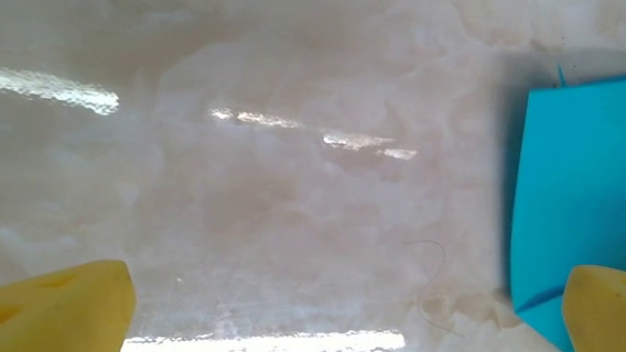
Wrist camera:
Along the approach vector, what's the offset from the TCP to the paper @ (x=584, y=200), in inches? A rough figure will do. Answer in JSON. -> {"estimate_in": 4}
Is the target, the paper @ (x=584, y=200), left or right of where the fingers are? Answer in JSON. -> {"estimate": "right"}
